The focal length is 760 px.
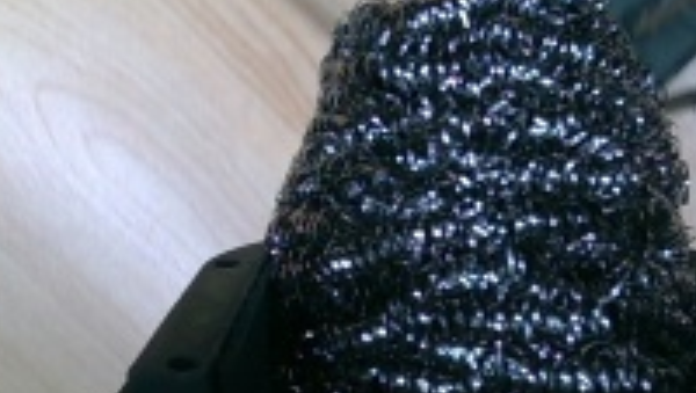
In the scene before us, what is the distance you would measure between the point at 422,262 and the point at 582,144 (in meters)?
0.020

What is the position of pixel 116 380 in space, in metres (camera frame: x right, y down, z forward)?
(-0.074, 0.059, 0.243)

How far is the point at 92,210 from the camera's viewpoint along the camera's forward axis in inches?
9.60

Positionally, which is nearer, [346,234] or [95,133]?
[346,234]

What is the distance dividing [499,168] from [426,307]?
1.5cm

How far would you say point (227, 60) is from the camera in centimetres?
23.8

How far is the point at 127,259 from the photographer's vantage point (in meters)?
0.243

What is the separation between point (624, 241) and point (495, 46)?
2.4 centimetres

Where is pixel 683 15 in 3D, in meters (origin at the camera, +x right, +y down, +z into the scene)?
(0.090, -0.048, 0.200)

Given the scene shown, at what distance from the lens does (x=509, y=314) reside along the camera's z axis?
0.069 m

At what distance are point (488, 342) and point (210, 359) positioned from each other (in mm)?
26

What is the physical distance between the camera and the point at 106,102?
243 millimetres

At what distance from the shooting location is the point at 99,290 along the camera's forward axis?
0.800 feet

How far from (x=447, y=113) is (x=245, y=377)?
0.112ft

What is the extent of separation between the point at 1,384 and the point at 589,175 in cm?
22.9

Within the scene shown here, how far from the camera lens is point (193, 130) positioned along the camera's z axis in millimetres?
240

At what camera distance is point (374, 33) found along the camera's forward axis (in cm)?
8.3

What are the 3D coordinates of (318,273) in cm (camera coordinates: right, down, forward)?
(-0.3, 0.8, 7.9)

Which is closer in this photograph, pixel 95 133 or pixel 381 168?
pixel 381 168

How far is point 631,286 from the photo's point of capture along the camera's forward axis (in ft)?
0.235

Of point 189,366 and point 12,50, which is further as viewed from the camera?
point 12,50
